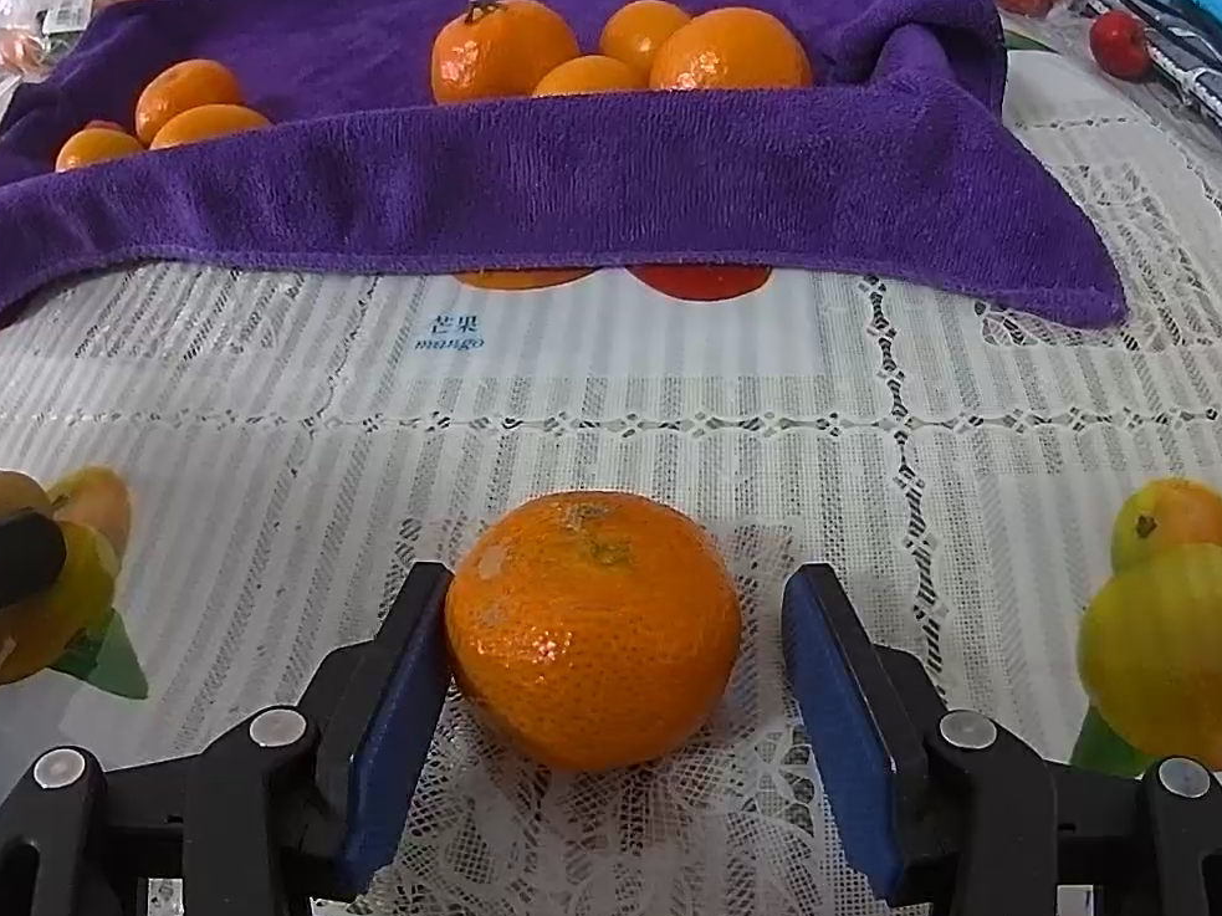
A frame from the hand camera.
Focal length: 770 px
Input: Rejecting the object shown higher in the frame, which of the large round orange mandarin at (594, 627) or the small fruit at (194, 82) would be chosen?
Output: the large round orange mandarin
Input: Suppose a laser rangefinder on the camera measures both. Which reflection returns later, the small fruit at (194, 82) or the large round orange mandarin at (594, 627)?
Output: the small fruit
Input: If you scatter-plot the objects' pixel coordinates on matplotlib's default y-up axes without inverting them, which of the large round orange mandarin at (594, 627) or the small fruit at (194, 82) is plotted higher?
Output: the large round orange mandarin
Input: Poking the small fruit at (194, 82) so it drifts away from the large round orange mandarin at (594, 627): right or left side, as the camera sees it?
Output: right
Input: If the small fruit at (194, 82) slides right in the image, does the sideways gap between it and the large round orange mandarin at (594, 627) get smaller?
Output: yes
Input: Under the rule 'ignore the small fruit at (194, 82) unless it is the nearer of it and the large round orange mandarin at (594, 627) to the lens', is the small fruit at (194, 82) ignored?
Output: yes
